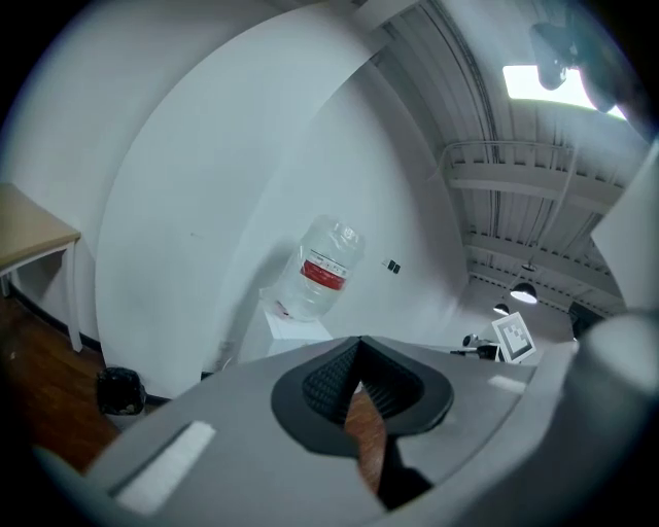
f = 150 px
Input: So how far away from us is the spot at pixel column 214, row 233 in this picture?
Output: Depth: 0.48 metres.
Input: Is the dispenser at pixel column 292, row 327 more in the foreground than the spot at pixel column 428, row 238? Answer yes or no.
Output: yes
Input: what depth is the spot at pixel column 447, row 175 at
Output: Depth: 1.60 metres.
